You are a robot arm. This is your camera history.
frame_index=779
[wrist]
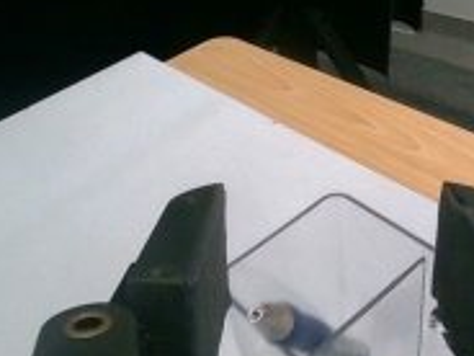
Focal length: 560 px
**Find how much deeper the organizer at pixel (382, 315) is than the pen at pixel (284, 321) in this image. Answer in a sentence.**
The distance from the camera to the organizer at pixel (382, 315) exceeds that to the pen at pixel (284, 321) by 3.8 cm.

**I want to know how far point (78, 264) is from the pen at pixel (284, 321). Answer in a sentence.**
The real-world distance between point (78, 264) and the pen at pixel (284, 321) is approximately 23.8 cm.

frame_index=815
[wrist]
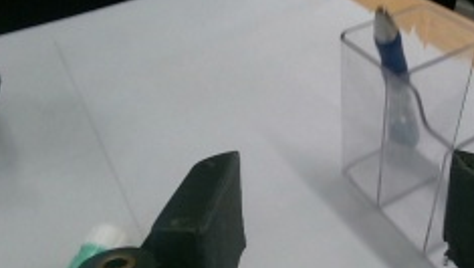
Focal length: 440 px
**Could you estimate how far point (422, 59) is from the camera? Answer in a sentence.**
Relative to the camera, point (422, 59) sits at a depth of 25.0 cm.

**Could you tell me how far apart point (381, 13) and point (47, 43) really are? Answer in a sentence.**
The estimated distance from point (47, 43) to point (381, 13) is 40.9 cm.

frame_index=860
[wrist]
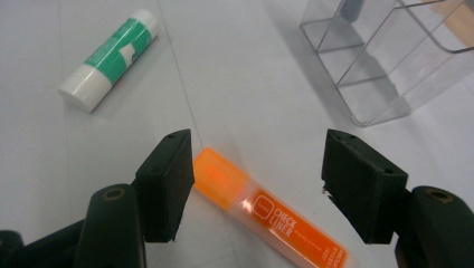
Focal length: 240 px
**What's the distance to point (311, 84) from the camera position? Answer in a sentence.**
In this image, the depth of point (311, 84) is roughly 21.7 cm.

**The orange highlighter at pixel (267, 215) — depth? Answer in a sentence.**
The orange highlighter at pixel (267, 215) is at a depth of 14.7 cm.

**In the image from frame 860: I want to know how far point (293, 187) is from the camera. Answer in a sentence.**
Along the camera's viewing axis, point (293, 187) is 17.4 cm out.

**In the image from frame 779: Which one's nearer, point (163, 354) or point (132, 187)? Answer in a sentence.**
Of point (132, 187) and point (163, 354), the one nearer the lens is point (163, 354).

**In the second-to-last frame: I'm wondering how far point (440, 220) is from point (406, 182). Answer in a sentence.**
The distance separating point (406, 182) and point (440, 220) is roughly 2.6 cm.

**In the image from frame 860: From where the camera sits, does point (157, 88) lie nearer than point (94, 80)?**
no

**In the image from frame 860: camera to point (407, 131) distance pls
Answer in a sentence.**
Measured from the camera, point (407, 131) is 20.3 cm away.

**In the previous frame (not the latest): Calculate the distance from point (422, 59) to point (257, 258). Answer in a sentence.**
The actual distance between point (422, 59) and point (257, 258) is close to 15.2 cm.

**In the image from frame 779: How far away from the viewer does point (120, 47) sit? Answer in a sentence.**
The camera is separated from point (120, 47) by 115.4 cm.

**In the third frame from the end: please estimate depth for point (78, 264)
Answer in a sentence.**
The camera depth at point (78, 264) is 35.1 cm.

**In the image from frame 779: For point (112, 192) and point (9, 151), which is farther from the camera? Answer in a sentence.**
Comparing how far point (112, 192) and point (9, 151) are from the camera, the farther is point (9, 151).

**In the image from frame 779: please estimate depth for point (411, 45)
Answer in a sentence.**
The estimated depth of point (411, 45) from the camera is 179.8 cm.

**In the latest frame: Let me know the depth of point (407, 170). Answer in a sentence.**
Along the camera's viewing axis, point (407, 170) is 18.8 cm out.

